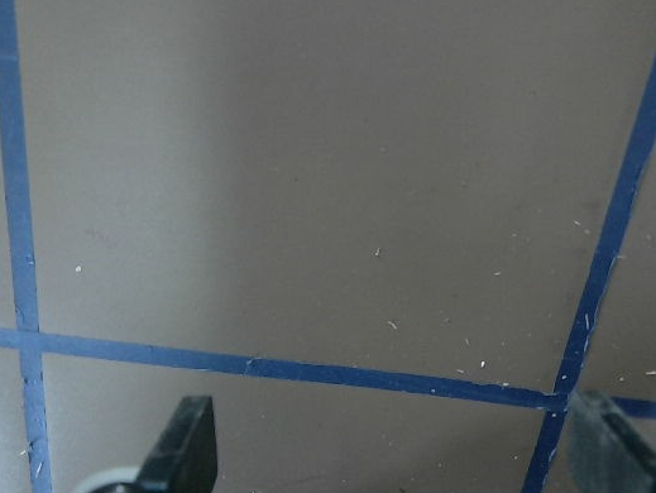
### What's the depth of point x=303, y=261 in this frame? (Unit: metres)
About 0.246 m

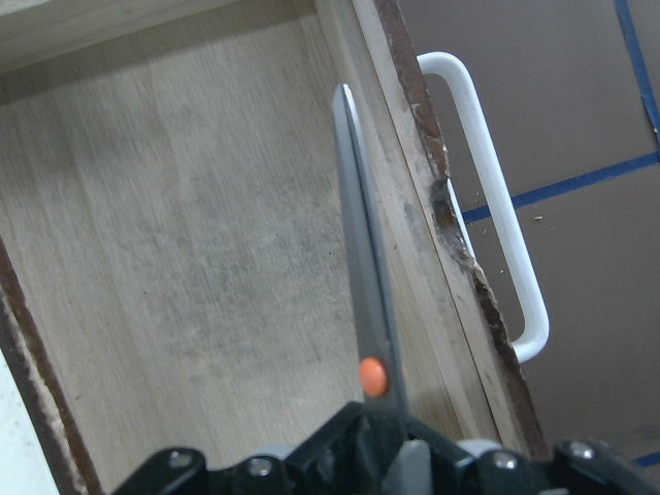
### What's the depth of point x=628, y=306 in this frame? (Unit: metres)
About 0.394 m

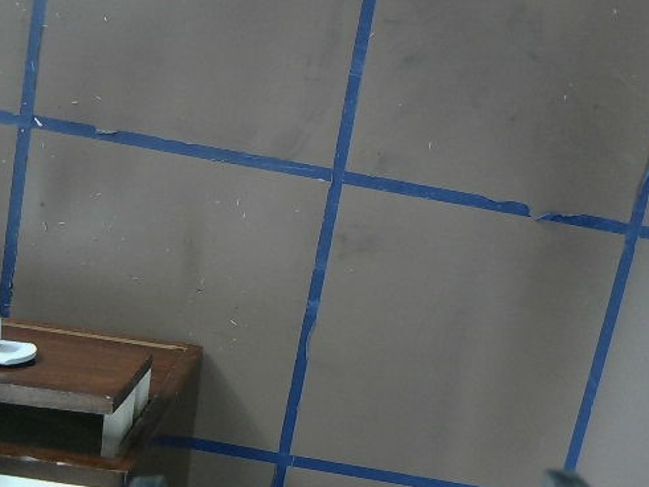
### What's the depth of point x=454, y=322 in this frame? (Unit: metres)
About 0.498 m

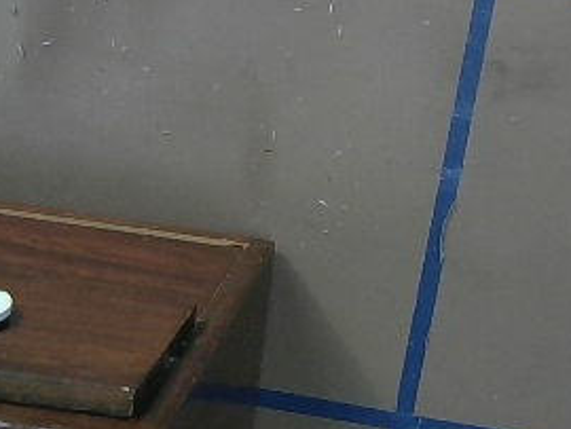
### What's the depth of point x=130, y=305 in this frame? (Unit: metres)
About 0.406 m

